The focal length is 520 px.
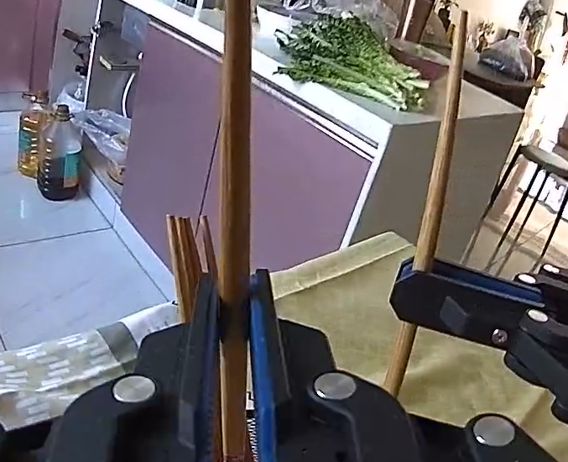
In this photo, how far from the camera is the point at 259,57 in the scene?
99.5 centimetres

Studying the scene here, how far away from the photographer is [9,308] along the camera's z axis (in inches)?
50.85

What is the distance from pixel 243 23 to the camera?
3.90 inches

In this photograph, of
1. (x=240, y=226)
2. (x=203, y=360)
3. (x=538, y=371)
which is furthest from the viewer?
(x=538, y=371)

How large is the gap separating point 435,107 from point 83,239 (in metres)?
1.21

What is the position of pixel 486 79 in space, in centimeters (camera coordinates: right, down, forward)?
(88.7, -62.2, 204.6)

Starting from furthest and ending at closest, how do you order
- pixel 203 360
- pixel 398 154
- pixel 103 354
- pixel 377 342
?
pixel 398 154 → pixel 377 342 → pixel 103 354 → pixel 203 360

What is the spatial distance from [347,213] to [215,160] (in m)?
0.40

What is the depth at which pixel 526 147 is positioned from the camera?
2362 mm

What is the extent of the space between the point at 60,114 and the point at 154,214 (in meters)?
0.55

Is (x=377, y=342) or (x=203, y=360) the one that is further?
(x=377, y=342)

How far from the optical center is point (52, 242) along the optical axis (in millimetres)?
1579

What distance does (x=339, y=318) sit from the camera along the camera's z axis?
50.7cm

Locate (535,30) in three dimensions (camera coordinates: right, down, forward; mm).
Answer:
(3282, -2399, 5676)

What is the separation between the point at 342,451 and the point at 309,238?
91.1cm

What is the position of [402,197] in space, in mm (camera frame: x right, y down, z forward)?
(221, -58, 948)

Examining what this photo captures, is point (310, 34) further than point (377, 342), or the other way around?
point (310, 34)

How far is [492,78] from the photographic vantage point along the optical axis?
82.43 inches

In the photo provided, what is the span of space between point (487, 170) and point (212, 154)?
2.205 feet

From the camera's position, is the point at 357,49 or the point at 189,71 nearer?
the point at 357,49

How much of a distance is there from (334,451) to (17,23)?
245.2 cm

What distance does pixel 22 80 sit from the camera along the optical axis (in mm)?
2170

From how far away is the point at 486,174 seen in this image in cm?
121.4
